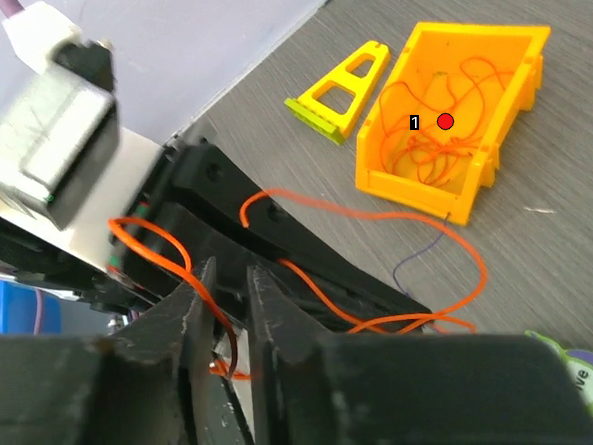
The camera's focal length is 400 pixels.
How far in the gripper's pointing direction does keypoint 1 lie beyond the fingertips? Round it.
About 11 inches.
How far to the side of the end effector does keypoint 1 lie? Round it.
Right: 9 inches.
